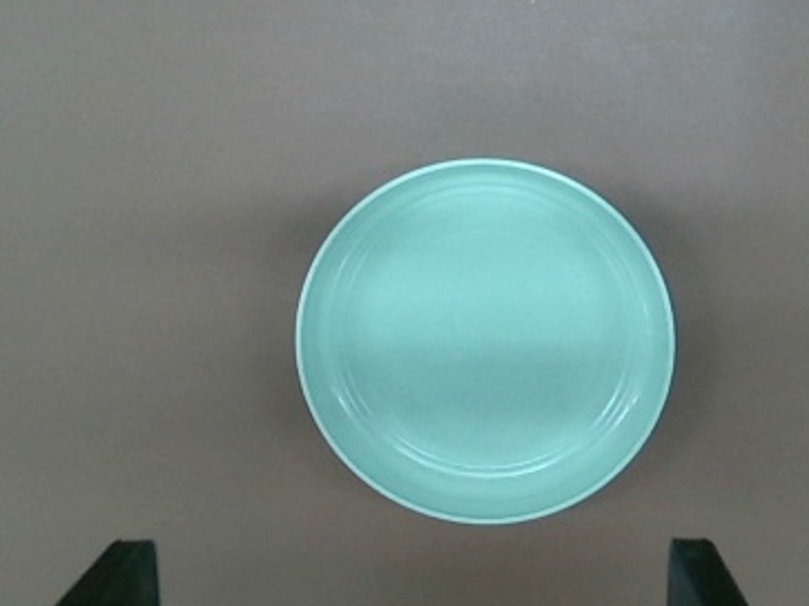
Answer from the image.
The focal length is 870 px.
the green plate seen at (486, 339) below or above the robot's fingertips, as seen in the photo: Above.
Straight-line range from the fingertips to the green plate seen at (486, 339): 31.3 centimetres.
